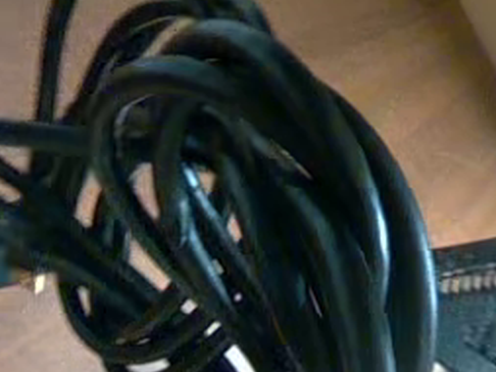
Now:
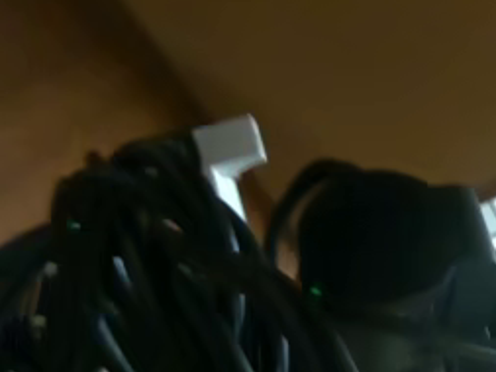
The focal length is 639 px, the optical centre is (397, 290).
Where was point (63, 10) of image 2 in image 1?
out of view
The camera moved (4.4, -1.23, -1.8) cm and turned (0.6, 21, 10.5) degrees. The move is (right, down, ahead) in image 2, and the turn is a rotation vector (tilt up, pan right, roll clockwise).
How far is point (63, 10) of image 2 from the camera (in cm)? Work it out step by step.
Same point in image 1: out of view, so can't triangulate
Depth by eye: about 70.8 cm
